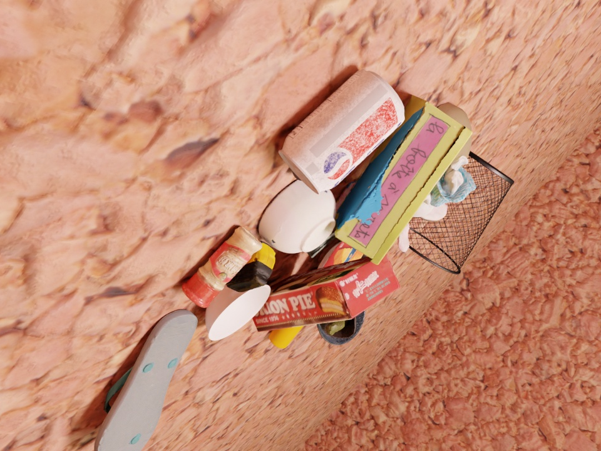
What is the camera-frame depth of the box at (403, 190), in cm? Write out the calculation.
Opposite edges: (452, 105), (357, 251)
Physical span across the view: about 24.4 cm
Apparent span = sqrt((452 - 357)^2 + (251 - 105)^2) = 174 px
Focal length: about 570 px
Depth = focal length * physical span / apparent span = 570 * 24.4 / 174 = 79.9 cm
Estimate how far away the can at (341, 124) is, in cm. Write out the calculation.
Opposite edges: (295, 176), (390, 86)
Physical span across the view: about 14.8 cm
Apparent span = sqrt((390 - 295)^2 + (176 - 86)^2) = 131 px
Depth = focal length * physical span / apparent span = 570 * 14.8 / 131 = 64.4 cm
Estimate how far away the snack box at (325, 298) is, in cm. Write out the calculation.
Opposite edges: (253, 317), (398, 282)
Physical span across the view: about 22.8 cm
Apparent span = sqrt((398 - 253)^2 + (317 - 282)^2) = 149 px
Depth = focal length * physical span / apparent span = 570 * 22.8 / 149 = 87.2 cm
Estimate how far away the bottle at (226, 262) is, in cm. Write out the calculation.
Opposite edges: (253, 235), (191, 300)
Physical span across the view: about 11.3 cm
Apparent span = sqrt((253 - 191)^2 + (300 - 235)^2) = 90 px
Depth = focal length * physical span / apparent span = 570 * 11.3 / 90 = 71.6 cm
